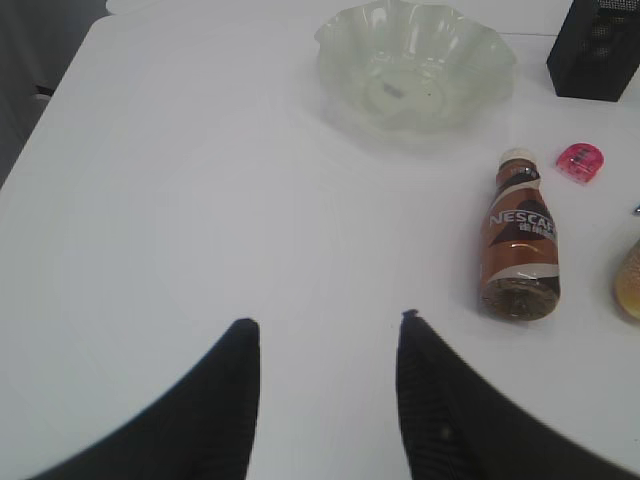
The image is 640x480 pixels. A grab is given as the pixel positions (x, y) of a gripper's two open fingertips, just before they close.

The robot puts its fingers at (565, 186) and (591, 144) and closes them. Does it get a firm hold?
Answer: Yes

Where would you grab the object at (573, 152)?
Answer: [[550, 150], [607, 177]]

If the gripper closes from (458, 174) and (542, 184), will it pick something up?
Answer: No

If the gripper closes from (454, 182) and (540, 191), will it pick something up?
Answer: No

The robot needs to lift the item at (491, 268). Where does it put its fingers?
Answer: [[463, 221], [559, 236]]

